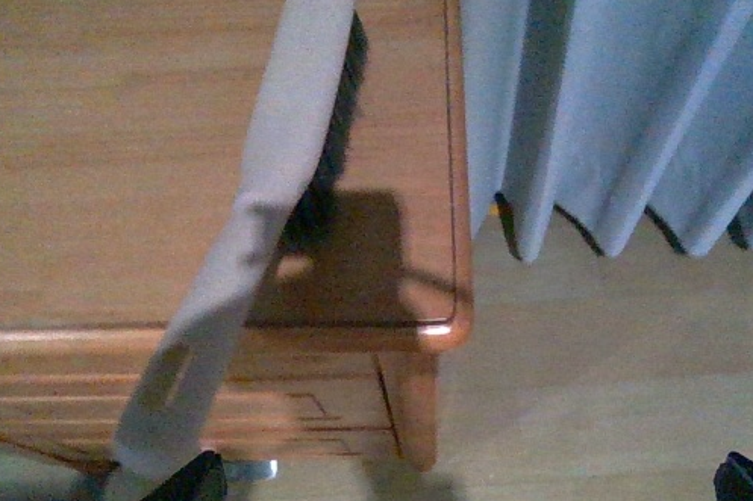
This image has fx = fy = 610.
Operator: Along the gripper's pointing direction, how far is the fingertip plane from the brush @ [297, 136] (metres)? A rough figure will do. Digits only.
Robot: 0.21
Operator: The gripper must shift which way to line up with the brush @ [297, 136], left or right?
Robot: left
